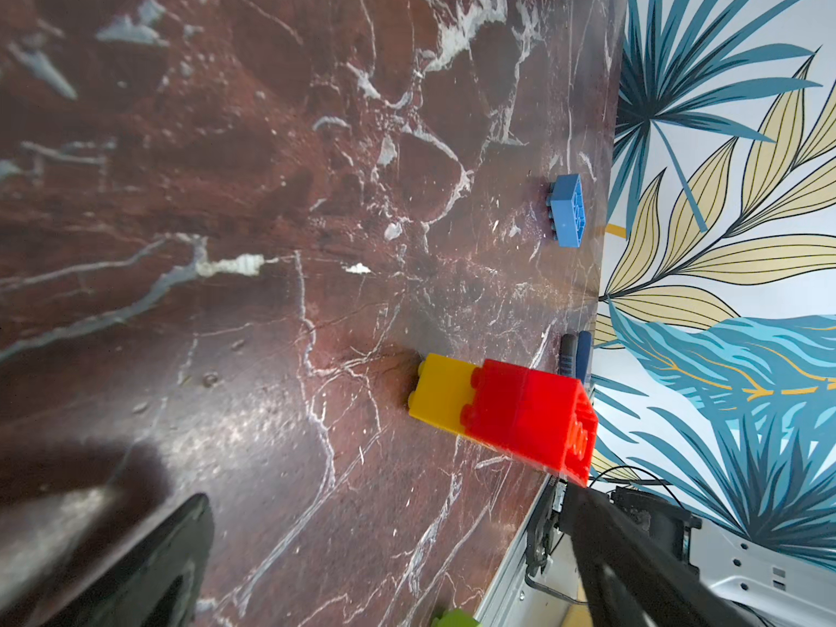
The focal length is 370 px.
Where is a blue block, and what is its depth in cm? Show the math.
Position in the image: (565, 197)
Edge pixels: (561, 175), (571, 246)
Span in the image = √((571 − 561)² + (246 − 175)²) = 72 px
Physical span ≈ 7.0 cm
Distance = focal length × physical span / span in the image = 370 × 7.0 / 72 = 36.0 cm
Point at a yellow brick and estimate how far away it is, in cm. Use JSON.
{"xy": [443, 392], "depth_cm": 17.9}
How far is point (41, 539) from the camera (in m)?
0.080
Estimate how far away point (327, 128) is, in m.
0.131
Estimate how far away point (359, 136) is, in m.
0.145
